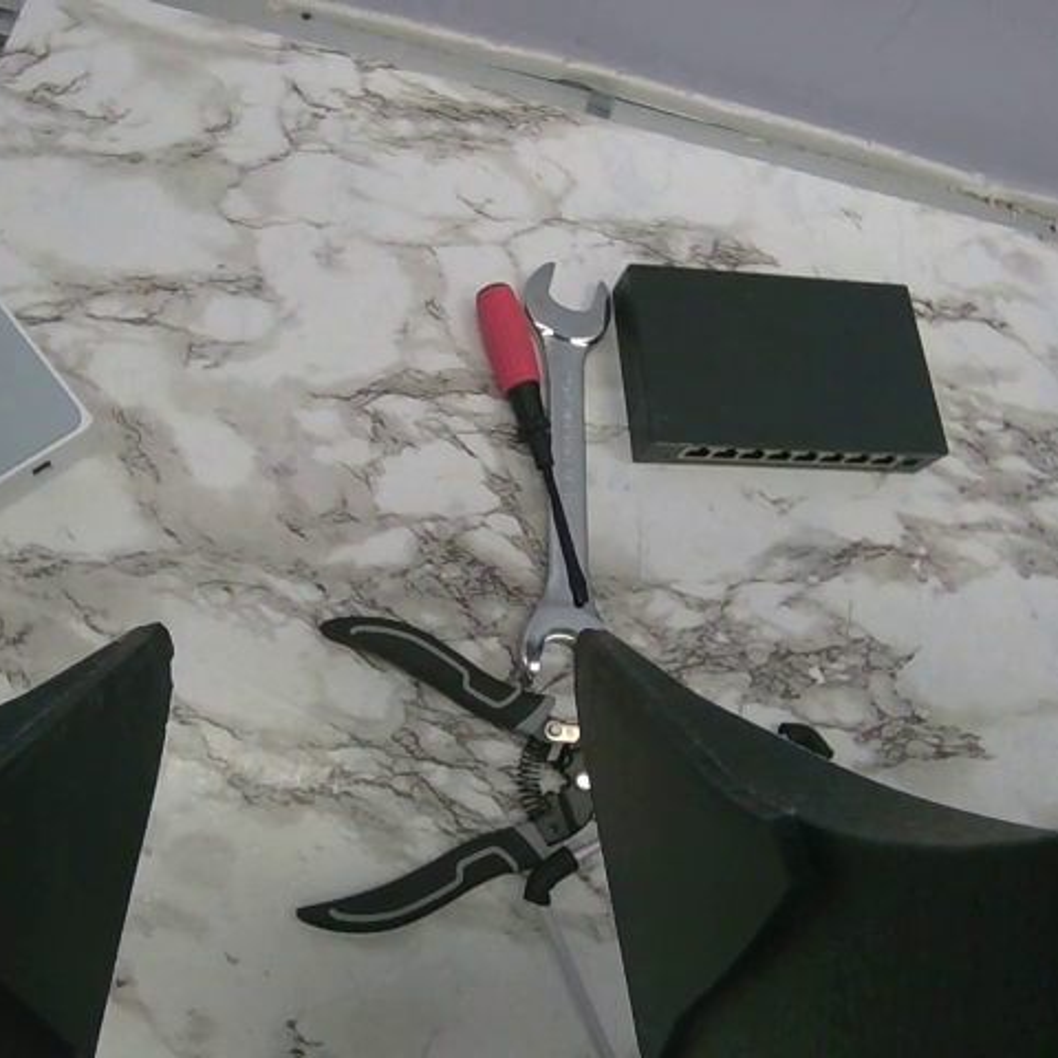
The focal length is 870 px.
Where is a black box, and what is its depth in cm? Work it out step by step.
Location: (748, 369)
Edge pixels: (622, 362), (926, 374)
Size in pixels = sqrt((926 - 622)^2 + (374 - 362)^2) = 304 px
Real size ≈ 15.9 cm
Distance = focal length * real size / size in pixels = 870 * 15.9 / 304 = 45.5 cm
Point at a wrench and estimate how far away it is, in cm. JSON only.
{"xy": [567, 329], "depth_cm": 43.8}
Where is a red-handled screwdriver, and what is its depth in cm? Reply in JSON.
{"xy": [508, 340], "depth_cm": 42.0}
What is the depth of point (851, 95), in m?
0.512
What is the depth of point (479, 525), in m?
0.401
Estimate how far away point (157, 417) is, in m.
0.394
